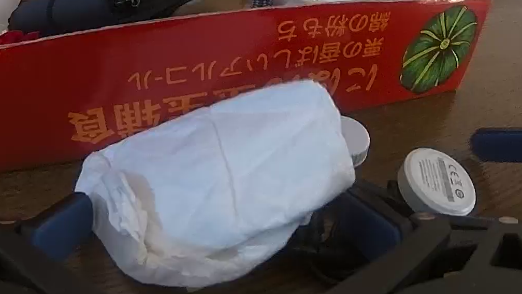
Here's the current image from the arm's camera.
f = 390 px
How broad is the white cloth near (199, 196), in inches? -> 2.2 inches
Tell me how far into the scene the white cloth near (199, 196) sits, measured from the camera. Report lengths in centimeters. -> 11.7 centimeters
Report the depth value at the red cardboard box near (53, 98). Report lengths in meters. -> 0.152 meters
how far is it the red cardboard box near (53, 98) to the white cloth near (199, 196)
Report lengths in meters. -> 0.079 meters
